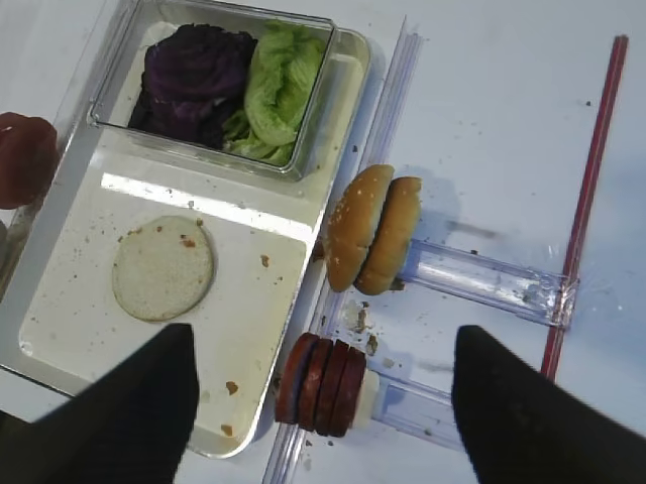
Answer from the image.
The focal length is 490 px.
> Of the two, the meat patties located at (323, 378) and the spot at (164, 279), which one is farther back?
The spot at (164, 279) lies farther out.
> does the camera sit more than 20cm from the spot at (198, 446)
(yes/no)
Yes.
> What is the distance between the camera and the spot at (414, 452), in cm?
The depth is 36.9cm.
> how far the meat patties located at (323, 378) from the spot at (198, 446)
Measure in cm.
Just about 13.1cm.
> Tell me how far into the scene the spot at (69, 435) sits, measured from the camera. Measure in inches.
2.9in, roughly.
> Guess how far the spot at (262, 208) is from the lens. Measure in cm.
Close to 43.5cm.
